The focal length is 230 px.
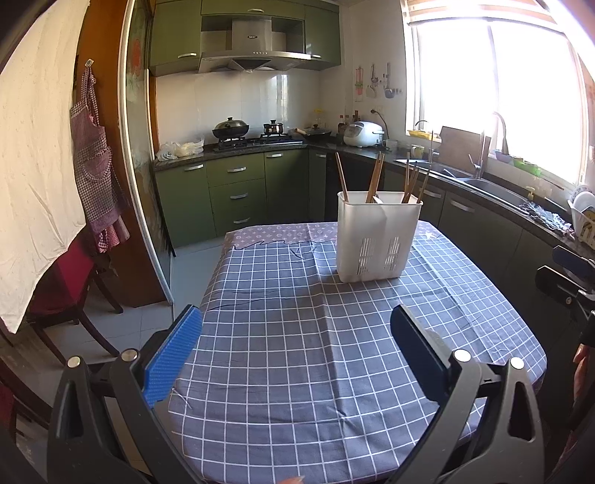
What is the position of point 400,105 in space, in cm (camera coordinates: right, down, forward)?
(84.5, -111.3, 145.1)

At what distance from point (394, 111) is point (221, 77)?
161.2cm

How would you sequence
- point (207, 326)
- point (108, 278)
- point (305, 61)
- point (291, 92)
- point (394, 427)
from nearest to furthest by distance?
point (394, 427), point (207, 326), point (108, 278), point (305, 61), point (291, 92)

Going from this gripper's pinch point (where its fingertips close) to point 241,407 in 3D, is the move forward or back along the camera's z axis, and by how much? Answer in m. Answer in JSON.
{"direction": "forward", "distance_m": 0.088}

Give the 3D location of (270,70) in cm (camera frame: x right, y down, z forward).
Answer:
(-25.8, -176.9, 183.4)

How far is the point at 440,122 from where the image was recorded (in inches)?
50.63

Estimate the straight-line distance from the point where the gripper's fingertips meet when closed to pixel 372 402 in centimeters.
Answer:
20.3

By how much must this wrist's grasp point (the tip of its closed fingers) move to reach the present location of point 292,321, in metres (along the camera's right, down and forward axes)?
(-0.004, 0.086, 0.215)

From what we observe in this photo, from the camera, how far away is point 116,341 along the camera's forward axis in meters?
0.99

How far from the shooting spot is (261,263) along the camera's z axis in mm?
484

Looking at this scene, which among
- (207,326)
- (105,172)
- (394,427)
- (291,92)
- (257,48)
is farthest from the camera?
(291,92)

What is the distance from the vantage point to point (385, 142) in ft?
5.38

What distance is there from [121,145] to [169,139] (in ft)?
3.71

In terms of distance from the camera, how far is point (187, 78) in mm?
1545

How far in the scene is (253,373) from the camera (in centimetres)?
26.3

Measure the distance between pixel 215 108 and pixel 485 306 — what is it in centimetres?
235.3

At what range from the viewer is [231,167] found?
166.6 centimetres

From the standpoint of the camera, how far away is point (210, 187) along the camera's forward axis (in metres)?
1.67

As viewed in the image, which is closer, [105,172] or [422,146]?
[105,172]

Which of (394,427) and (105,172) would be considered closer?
(394,427)

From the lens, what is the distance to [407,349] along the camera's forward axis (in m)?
0.08

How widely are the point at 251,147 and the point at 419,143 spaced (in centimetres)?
131.2

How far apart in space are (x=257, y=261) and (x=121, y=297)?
1.40 meters

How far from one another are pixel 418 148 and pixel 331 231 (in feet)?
3.99

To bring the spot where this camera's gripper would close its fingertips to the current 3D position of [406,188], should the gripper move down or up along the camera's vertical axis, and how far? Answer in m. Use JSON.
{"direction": "up", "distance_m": 0.137}

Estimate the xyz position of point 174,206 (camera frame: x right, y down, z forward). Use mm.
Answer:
(-948, -294, 1604)
